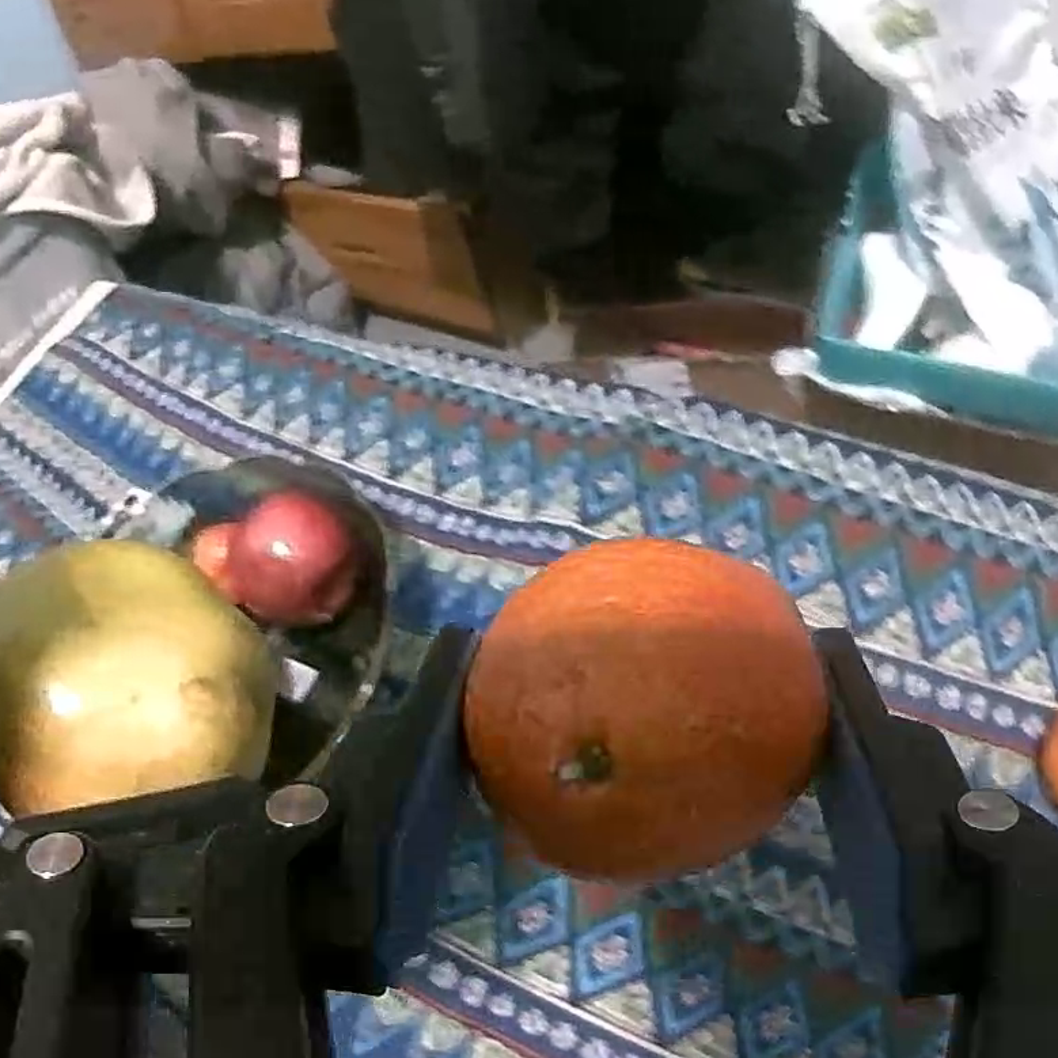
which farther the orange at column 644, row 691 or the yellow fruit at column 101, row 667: the yellow fruit
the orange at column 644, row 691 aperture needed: 0.043 m
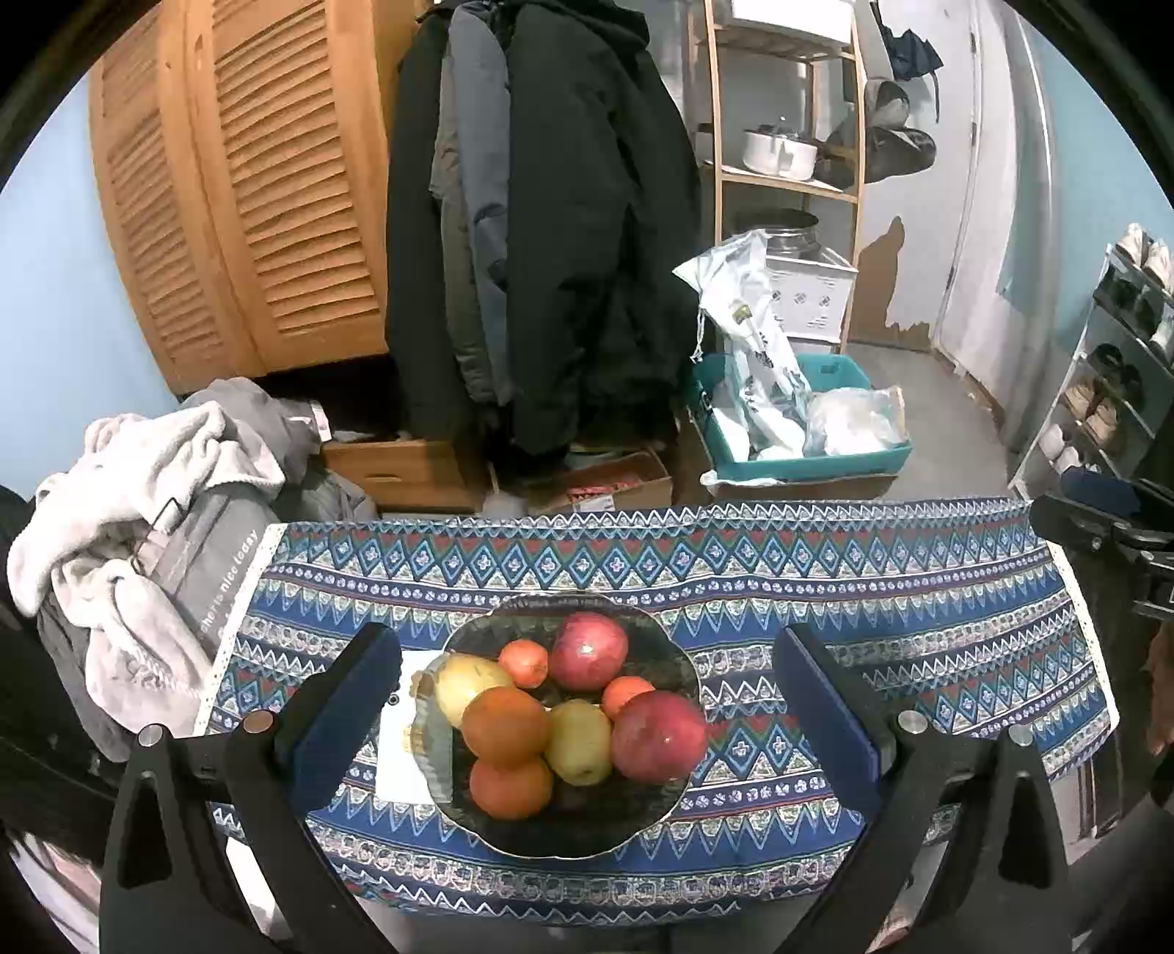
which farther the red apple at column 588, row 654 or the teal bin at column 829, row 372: the teal bin
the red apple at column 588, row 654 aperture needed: 0.059 m
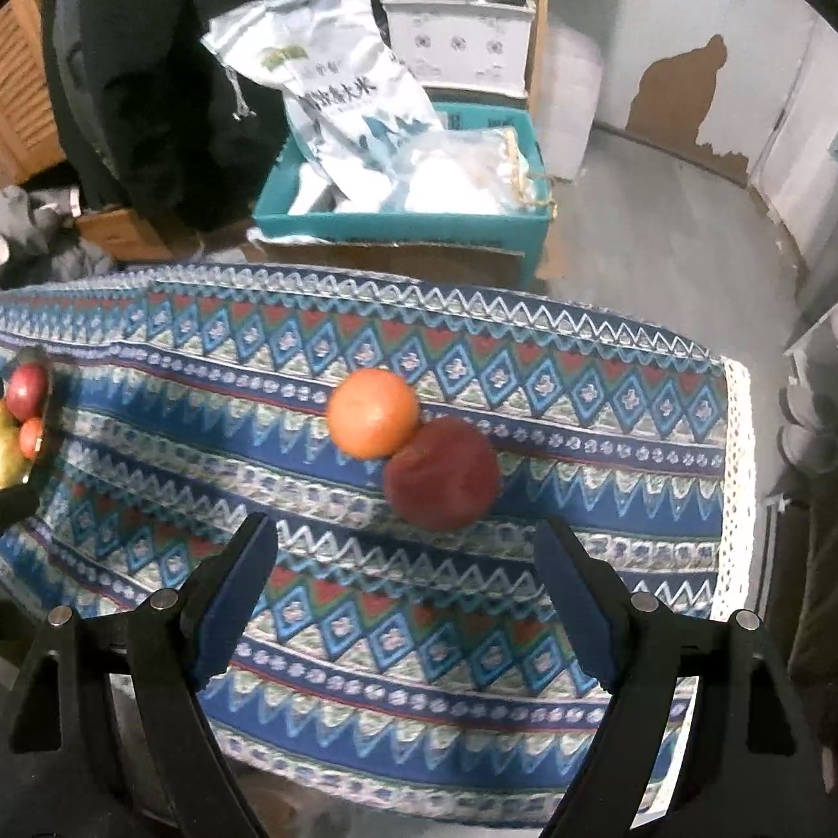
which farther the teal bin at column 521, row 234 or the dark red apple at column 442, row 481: the teal bin
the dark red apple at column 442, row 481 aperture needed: 0.068 m
